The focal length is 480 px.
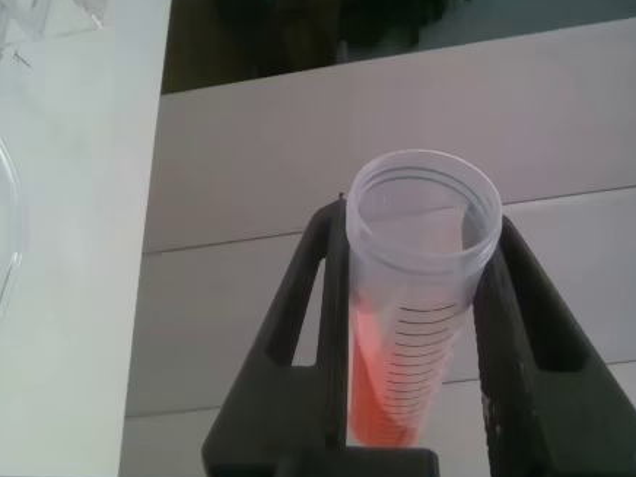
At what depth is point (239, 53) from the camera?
9.131ft

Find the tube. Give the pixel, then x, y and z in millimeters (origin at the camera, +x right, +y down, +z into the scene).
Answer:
(415, 323), at (23, 20, 112)

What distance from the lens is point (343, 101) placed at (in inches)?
45.97

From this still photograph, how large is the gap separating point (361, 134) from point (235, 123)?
32.2 centimetres

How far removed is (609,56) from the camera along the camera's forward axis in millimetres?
1006

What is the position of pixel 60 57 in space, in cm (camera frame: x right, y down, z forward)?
(-17.8, -12.6, 34.7)

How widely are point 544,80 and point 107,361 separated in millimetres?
1073

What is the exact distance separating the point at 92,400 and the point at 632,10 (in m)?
3.49

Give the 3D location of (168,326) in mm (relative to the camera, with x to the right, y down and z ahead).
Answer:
(-353, 209, 1173)

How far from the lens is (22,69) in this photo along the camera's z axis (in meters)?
0.31

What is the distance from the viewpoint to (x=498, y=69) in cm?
107.3

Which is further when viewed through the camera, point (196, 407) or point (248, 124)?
point (248, 124)

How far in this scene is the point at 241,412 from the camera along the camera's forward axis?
0.07 m

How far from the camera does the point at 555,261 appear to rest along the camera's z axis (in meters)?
1.07

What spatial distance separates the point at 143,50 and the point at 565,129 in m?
0.94

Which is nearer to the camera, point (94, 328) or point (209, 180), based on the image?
point (94, 328)

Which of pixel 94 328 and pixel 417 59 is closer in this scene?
pixel 94 328

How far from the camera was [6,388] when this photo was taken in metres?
0.27
